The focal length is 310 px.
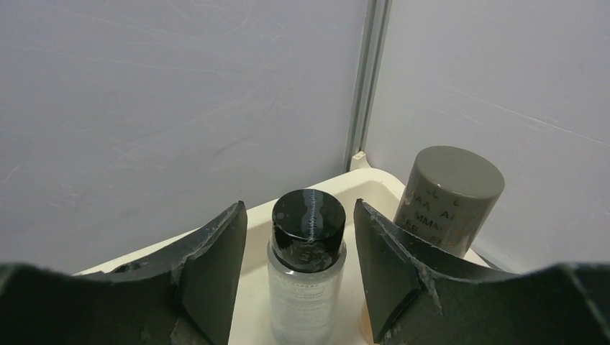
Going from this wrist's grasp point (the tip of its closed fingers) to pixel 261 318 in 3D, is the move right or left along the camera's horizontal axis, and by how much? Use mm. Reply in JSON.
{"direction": "left", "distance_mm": 23}

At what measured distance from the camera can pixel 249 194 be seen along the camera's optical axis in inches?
22.87

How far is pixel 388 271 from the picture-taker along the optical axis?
91 millimetres

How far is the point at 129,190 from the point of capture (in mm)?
427

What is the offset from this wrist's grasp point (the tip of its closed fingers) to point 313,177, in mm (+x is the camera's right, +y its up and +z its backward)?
(25, 9, -532)

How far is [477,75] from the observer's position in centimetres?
46.7

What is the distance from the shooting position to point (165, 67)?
0.378 metres

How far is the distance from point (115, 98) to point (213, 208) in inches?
9.48

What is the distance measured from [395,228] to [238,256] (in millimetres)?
63

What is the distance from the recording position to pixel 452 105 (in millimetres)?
513

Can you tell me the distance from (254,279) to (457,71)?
1.508 feet

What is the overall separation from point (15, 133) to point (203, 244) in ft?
1.170

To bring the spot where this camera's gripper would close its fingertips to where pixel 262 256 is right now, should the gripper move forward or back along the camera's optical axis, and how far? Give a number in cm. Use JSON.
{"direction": "forward", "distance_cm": 5.6}

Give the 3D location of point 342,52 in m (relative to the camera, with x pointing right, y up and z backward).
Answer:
(0.068, 0.216, -0.550)

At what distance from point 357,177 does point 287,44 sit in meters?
0.320

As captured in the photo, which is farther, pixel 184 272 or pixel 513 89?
pixel 513 89

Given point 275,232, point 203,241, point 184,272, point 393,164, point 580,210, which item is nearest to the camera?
point 184,272

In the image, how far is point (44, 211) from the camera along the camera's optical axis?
0.372 m

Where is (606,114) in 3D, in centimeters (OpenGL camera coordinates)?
(36.4, 7.1, -37.1)

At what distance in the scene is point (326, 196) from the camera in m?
0.132

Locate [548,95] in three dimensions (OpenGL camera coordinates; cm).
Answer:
(32.5, 10.4, -40.8)

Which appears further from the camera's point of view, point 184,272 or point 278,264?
point 278,264

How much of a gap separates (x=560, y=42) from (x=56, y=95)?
58.6 cm

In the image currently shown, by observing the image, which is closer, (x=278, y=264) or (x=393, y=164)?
(x=278, y=264)

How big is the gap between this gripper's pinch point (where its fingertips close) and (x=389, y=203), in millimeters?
104

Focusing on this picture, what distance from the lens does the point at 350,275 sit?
20.7cm

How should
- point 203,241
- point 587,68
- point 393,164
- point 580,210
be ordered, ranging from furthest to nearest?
point 393,164 > point 580,210 > point 587,68 > point 203,241
